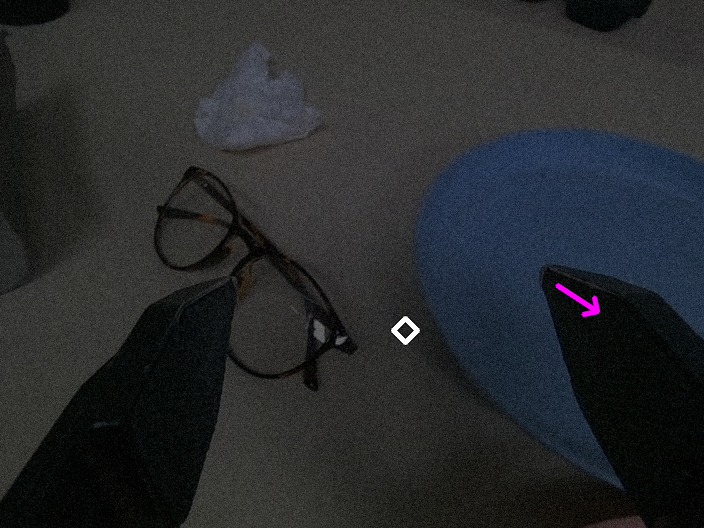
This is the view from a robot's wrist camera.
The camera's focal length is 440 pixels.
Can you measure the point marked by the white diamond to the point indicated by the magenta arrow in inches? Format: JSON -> {"estimate_in": 4.3}
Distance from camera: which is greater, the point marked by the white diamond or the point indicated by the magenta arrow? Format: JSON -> {"estimate": "point marked by the white diamond"}
